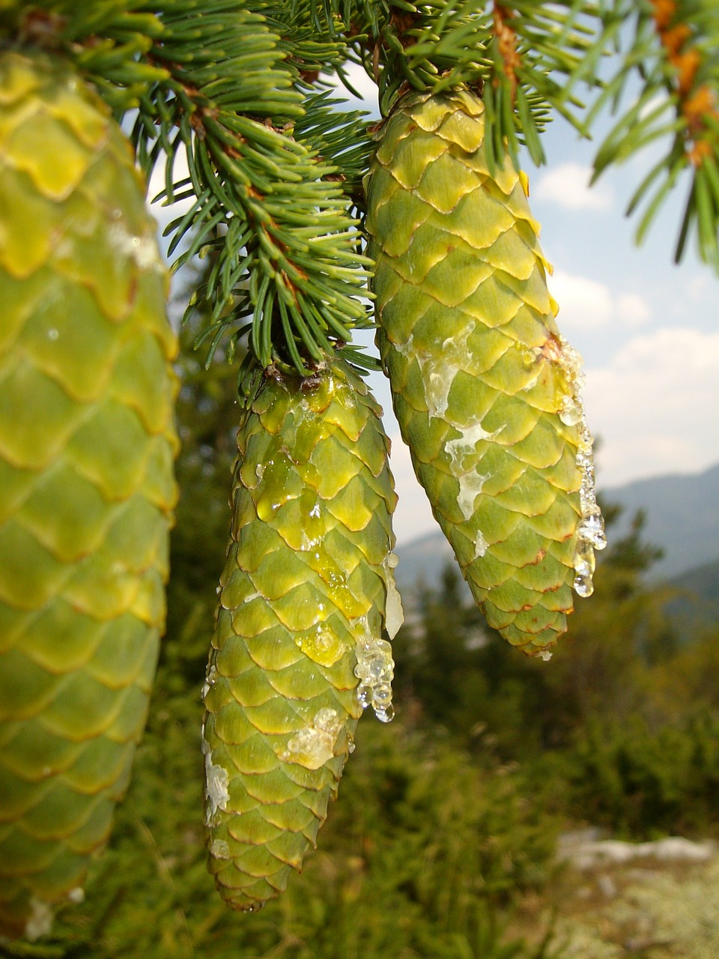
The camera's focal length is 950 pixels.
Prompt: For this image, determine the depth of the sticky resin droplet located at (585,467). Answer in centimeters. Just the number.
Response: 18.7

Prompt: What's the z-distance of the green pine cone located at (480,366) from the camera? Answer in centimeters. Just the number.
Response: 17.2

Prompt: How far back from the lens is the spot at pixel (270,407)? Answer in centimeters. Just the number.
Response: 18.9

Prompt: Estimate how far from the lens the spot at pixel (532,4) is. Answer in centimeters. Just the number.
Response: 14.7

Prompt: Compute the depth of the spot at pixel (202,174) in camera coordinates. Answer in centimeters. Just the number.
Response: 17.6

